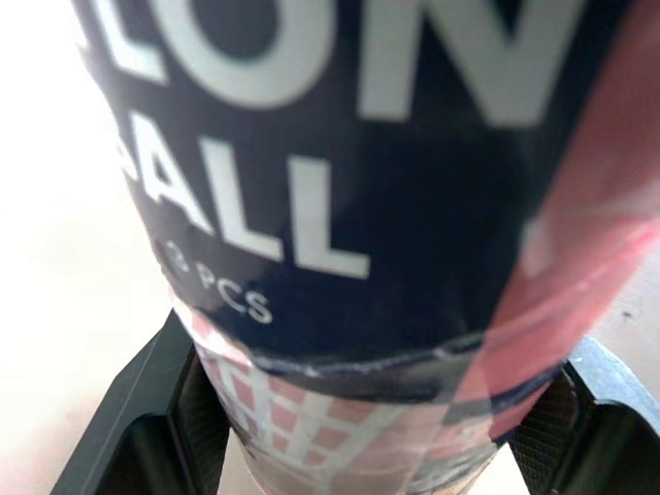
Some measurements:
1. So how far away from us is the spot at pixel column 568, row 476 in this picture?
2.5 in
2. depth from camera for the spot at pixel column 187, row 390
2.4 in
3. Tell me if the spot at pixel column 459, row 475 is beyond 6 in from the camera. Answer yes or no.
no
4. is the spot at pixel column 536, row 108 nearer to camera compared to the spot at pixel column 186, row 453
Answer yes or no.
yes
